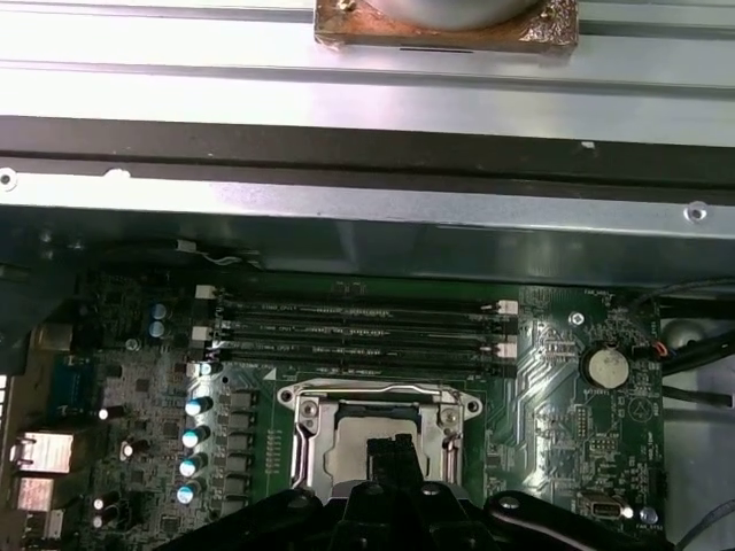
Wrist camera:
Find the distance between the surface at 184,319 and the camera. Report lengths in millimeters. Roughly is fine.
I'd say 236 mm.
Is the surface at 415,361 less than 400 mm away from where the picture was taken? True or false?
true
Of the two, the surface at 555,358 and the surface at 335,504, which is closest to the camera?
That would be the surface at 335,504.
